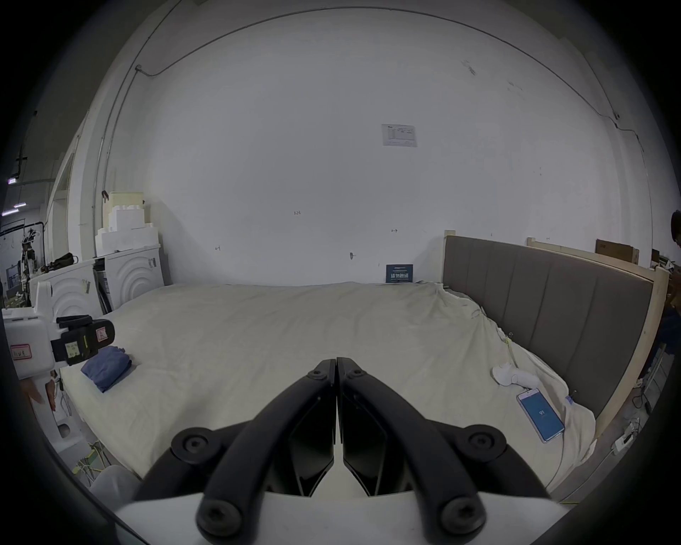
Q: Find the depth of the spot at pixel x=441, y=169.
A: About 43.3in.
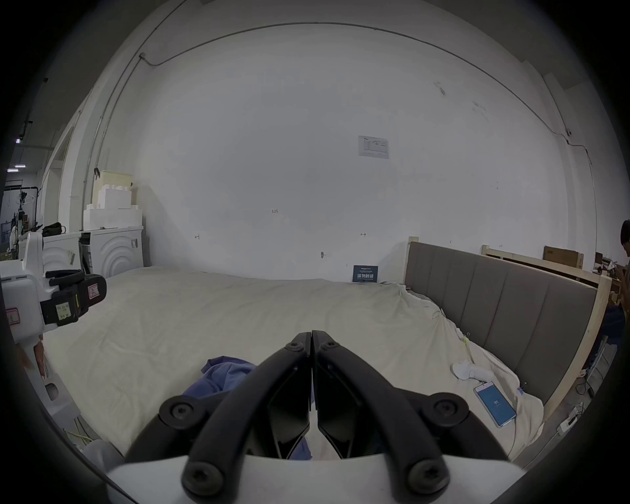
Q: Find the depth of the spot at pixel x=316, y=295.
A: About 37.9in.
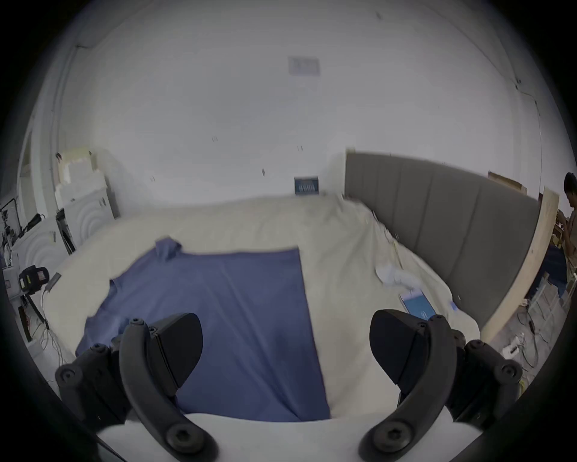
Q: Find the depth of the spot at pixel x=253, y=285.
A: About 16.8in.
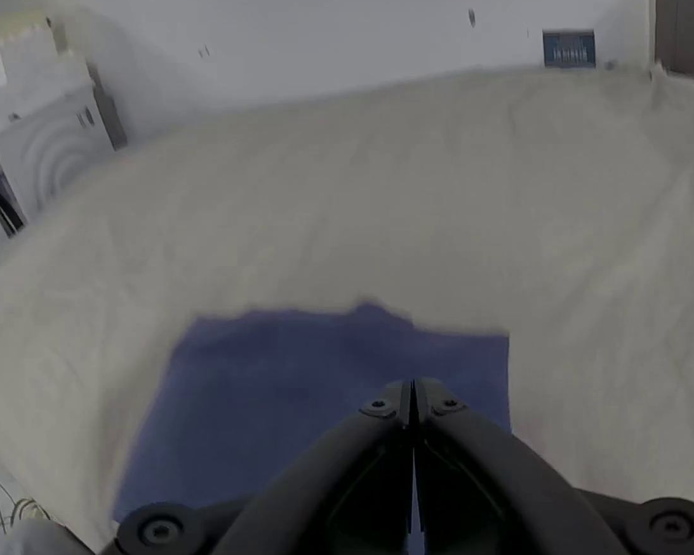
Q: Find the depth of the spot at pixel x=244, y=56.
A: About 44.2in.
